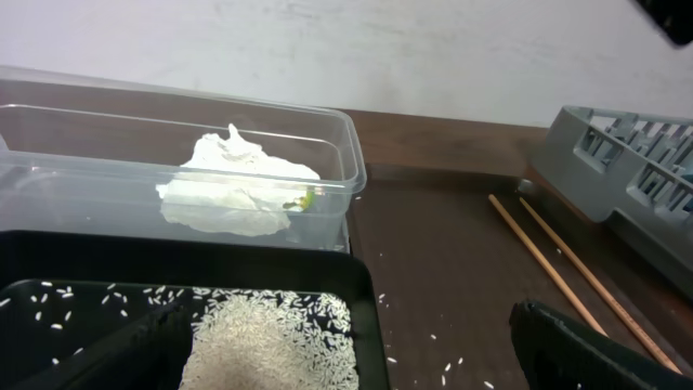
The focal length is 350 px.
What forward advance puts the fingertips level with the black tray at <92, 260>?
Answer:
5.3 in.
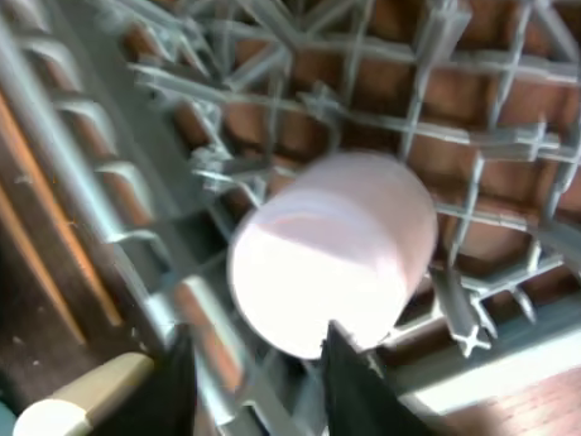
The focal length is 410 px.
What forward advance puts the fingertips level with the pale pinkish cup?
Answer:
1.4 in.
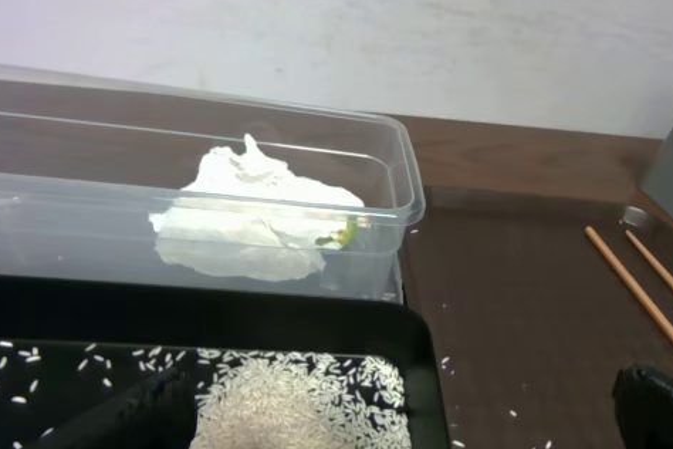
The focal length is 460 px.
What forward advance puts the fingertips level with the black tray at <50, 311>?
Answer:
5.2 in.
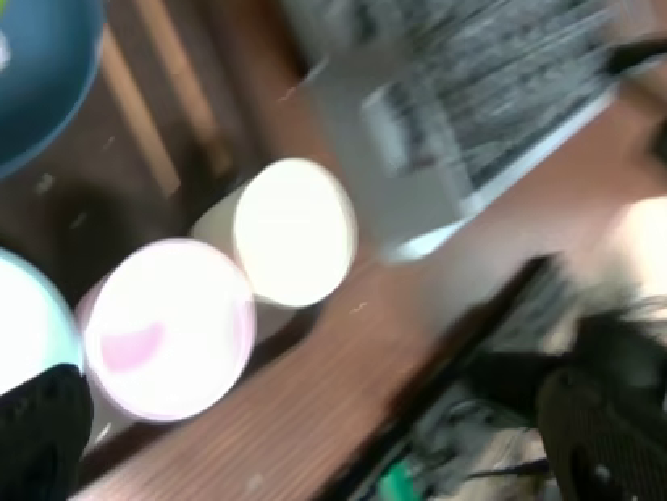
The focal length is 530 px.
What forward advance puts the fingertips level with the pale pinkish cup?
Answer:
5.0 in.
